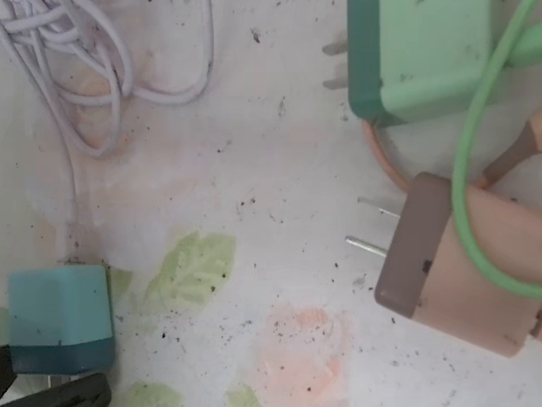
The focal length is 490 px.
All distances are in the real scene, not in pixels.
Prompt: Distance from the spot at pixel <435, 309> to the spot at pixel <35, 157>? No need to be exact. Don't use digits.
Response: Twenty-one centimetres

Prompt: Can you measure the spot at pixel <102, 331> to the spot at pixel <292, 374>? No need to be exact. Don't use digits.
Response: Nine centimetres

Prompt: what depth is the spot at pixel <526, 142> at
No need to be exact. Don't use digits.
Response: Fifteen centimetres

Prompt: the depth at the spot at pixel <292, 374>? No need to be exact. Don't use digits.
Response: Nineteen centimetres

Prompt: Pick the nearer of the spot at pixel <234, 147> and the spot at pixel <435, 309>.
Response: The spot at pixel <435, 309>

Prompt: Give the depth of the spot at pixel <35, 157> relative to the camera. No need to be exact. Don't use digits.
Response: Twenty-six centimetres

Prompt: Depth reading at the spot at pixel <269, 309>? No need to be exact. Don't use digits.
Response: Twenty centimetres

